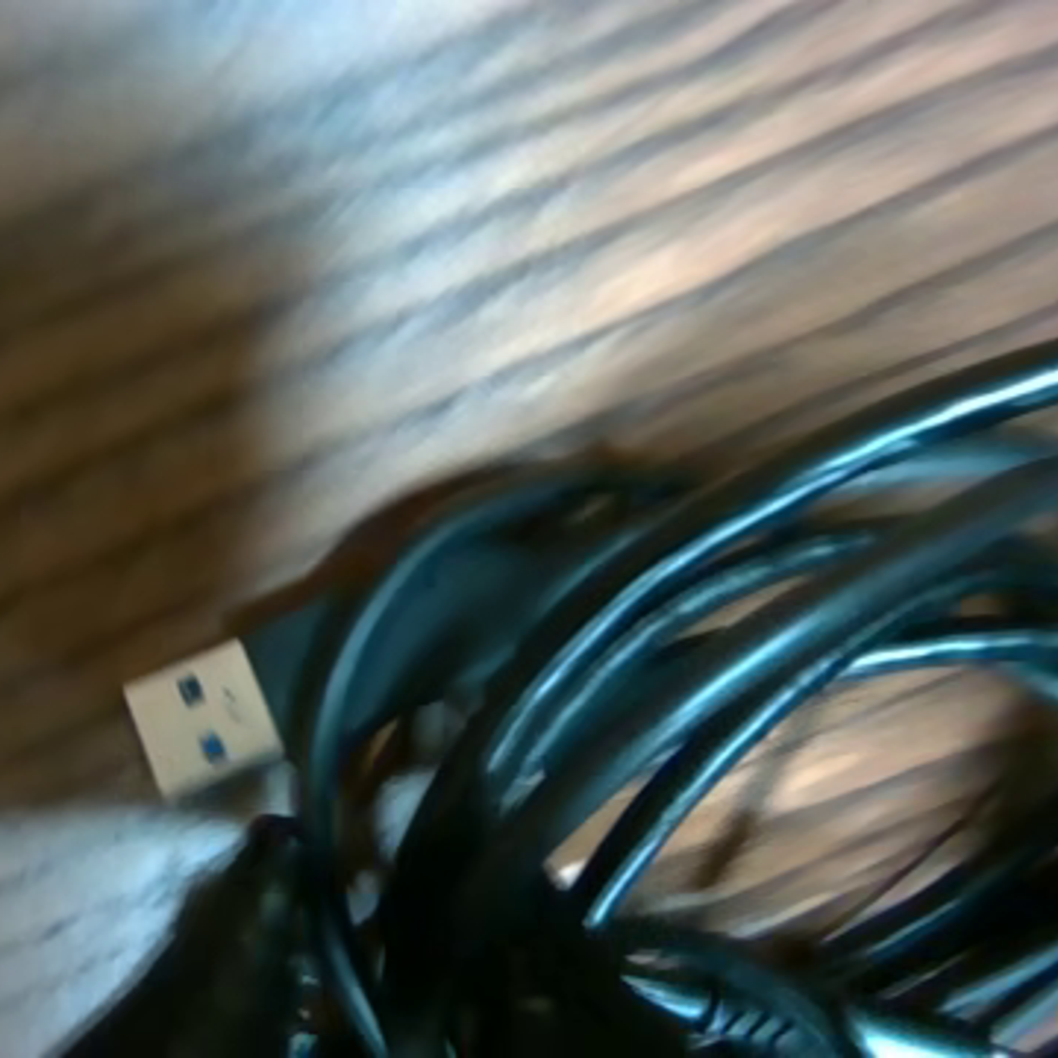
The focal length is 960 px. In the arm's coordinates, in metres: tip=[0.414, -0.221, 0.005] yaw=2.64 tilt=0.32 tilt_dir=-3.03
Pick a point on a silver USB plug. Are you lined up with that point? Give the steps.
Silver USB plug: pixel (204, 727)
Spot straight below the gripper: (389, 868)
Gap right in the image: about -0.017 m
Gap up in the image: about 0.012 m
Image right, in the arm's axes = (cos(yaw), sin(yaw)) = (cos(2.64), sin(2.64)) = (-0.877, 0.481)
Image up, in the arm's axes = (-sin(yaw), cos(yaw)) = (-0.481, -0.877)
Move = gap right * image right + gap up * image up = -0.017 * (-0.877, 0.481) + 0.012 * (-0.481, -0.877) = (0.009, -0.019) m
New position = tip + move = (0.414, -0.221) + (0.009, -0.019) = (0.423, -0.240) m
Length of the move = sqrt(0.009^2 + (-0.019)^2) = 0.021 m
Lined up (within 0.02 m)? 0.021 >= 0.02, so no
